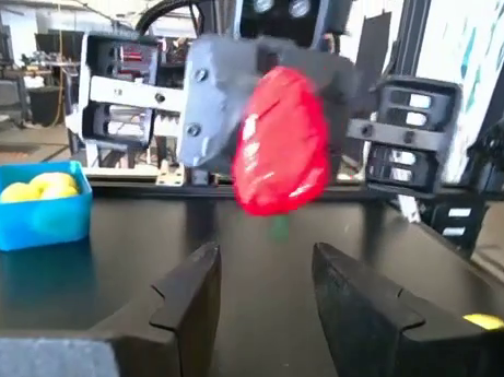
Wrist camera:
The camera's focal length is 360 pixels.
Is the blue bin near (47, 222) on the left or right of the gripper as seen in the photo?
left
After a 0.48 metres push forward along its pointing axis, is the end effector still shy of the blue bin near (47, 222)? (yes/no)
no
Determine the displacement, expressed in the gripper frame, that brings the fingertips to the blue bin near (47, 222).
left 0.246 metres, down 0.119 metres and forward 0.300 metres
